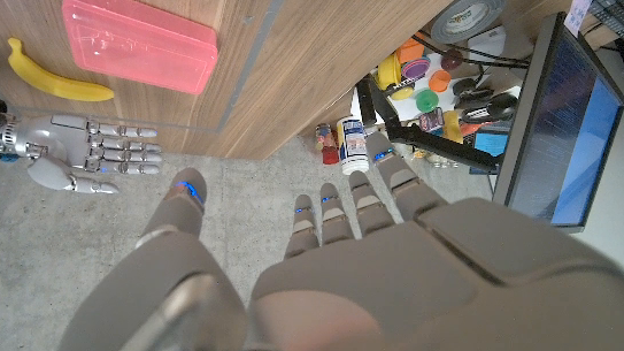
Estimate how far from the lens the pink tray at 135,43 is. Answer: ~0.370 metres.
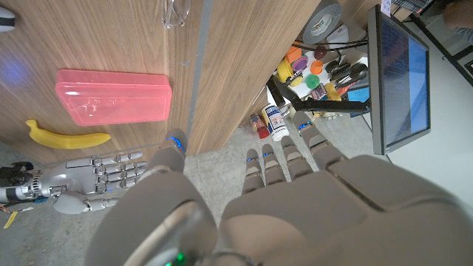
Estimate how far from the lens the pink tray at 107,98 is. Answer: ~0.340 metres.
